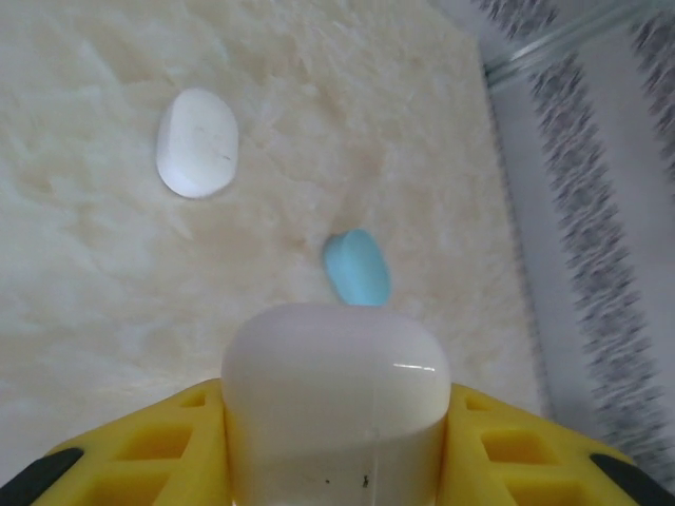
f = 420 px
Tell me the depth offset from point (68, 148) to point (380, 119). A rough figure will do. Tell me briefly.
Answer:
Roughly 8 inches farther from the camera.
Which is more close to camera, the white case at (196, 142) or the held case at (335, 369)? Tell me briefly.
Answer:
It's the held case.
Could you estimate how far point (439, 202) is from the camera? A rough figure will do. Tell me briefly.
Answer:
Depth: 17 inches.
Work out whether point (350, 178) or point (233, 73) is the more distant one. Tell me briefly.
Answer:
The more distant is point (350, 178).
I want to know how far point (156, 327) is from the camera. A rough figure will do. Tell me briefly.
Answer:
The camera is 8 inches from point (156, 327).
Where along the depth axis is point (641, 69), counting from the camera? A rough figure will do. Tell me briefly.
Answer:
Maybe 21 inches.
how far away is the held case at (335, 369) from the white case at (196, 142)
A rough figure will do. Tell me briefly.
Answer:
I'd say 7 inches.
